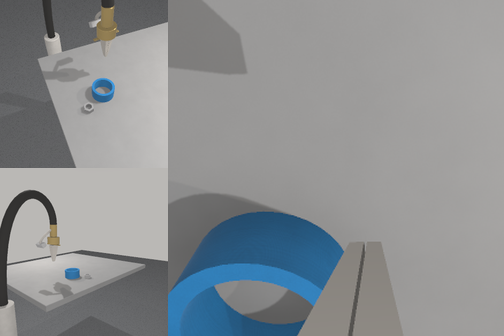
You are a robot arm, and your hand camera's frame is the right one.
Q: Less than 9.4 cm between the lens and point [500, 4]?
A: No
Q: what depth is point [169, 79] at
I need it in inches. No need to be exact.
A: 9 in
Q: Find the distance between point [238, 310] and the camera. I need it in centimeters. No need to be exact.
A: 29 cm
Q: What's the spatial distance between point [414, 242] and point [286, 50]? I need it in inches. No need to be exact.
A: 5 in
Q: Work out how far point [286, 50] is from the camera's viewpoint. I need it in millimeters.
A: 216 mm
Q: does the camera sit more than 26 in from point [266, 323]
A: No
